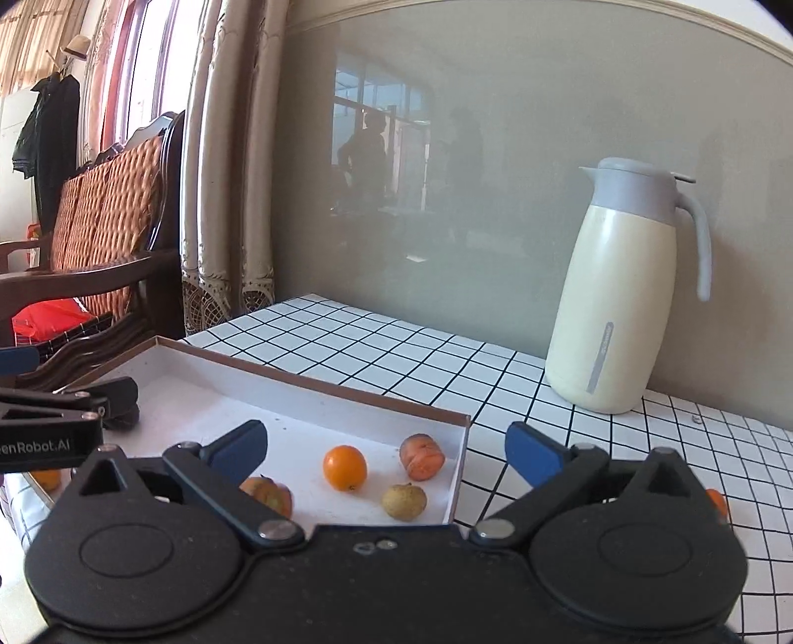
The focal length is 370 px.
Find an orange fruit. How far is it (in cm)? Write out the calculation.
Location: (345, 463)
Endpoints: (323, 468), (367, 468)
Size in pixels = 367 - 323 = 44 px
Real size ≈ 3.0 cm
Distance = focal length · real size / size in pixels = 370 · 3.0 / 44 = 25.2 cm
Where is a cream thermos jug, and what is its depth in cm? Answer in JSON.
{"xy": [612, 316], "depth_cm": 32.3}
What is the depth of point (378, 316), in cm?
59.0
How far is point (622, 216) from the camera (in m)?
0.301
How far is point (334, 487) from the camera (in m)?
0.244
